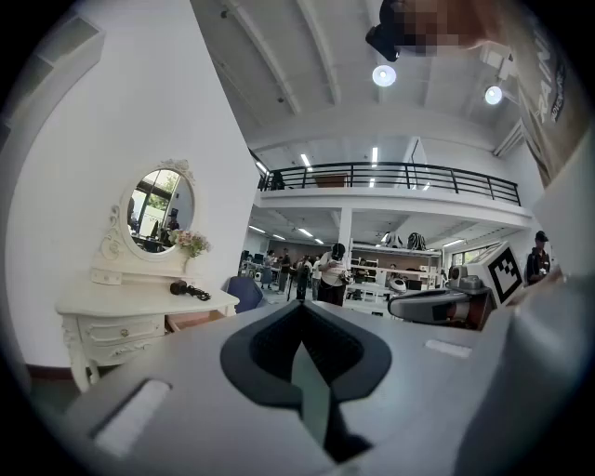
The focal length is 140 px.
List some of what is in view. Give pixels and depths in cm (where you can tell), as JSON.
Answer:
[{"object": "drawer", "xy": [195, 320], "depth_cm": 67.4}, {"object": "table", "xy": [139, 306]}]

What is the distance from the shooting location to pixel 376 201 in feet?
8.580

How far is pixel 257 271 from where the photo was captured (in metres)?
5.614

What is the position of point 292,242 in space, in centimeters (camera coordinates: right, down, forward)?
(-25.3, 28.2, 580.3)

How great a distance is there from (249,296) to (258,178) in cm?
135.9

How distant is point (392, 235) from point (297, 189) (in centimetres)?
243.4

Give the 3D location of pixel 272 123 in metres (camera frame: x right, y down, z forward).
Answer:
(-0.898, -3.945, 4.120)

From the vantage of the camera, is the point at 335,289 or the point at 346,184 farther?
the point at 346,184

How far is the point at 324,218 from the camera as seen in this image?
418.1 cm

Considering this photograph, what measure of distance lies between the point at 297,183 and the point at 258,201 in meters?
1.159

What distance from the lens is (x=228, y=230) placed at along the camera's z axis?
4.133ft

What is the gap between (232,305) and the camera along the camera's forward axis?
81.7cm

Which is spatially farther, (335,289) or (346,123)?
(346,123)

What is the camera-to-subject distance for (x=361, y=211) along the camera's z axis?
2.839 metres

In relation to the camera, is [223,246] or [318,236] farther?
[318,236]

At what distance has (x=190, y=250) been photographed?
2.736 feet

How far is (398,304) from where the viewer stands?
14.7 cm

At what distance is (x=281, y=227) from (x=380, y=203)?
3.510 meters
